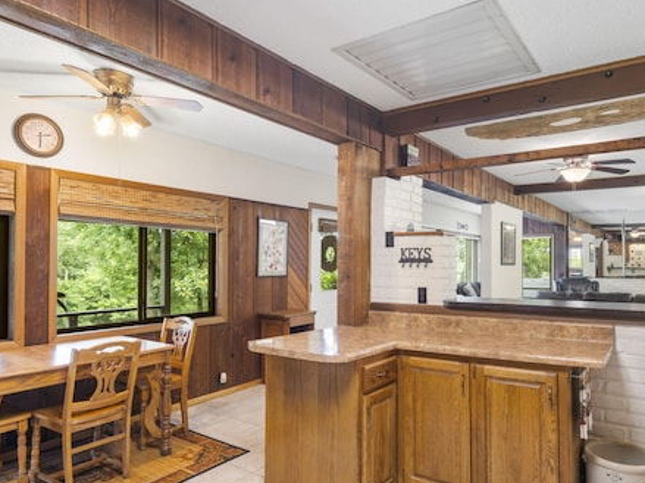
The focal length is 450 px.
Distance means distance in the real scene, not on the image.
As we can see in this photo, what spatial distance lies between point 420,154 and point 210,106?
1895 mm

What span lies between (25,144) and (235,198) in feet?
6.37

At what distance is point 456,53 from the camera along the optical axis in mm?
2613

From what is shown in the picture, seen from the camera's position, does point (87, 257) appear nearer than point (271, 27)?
No

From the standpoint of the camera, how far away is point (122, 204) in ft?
13.5

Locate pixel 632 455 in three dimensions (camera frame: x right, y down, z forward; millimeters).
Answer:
(1652, 1143, 2250)

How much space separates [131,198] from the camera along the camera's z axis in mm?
4162

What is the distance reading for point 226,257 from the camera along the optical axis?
4.90 meters

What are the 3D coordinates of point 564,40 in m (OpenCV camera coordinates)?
(1.34, -1.11, 2.42)

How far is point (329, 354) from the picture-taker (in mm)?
2243

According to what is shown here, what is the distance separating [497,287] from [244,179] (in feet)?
12.4

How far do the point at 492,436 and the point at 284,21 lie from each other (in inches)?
94.2

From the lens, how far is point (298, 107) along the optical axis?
115 inches

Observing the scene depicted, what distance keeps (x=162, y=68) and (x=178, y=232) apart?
271cm

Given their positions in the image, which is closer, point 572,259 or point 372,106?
point 372,106

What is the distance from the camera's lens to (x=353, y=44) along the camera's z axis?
8.48ft

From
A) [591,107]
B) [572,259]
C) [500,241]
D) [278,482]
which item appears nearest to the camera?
[278,482]

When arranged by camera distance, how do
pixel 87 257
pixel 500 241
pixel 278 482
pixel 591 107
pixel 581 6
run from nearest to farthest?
pixel 581 6, pixel 278 482, pixel 591 107, pixel 87 257, pixel 500 241

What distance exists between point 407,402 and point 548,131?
8.90 feet

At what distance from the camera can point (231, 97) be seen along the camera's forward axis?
258 centimetres

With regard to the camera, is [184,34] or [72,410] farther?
[72,410]

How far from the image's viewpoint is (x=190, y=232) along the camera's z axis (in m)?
4.87

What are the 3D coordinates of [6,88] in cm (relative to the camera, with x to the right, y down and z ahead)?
(-222, -108, 347)
